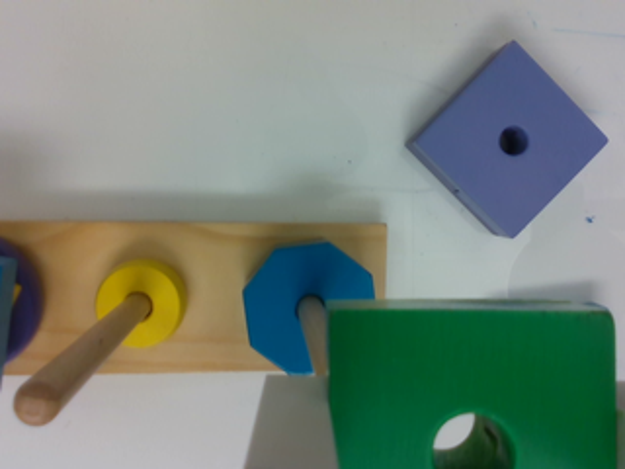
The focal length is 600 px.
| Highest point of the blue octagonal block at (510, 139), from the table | 2.9 cm |
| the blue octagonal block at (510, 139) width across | 8.1 cm |
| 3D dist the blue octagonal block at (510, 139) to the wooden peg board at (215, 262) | 18.6 cm |
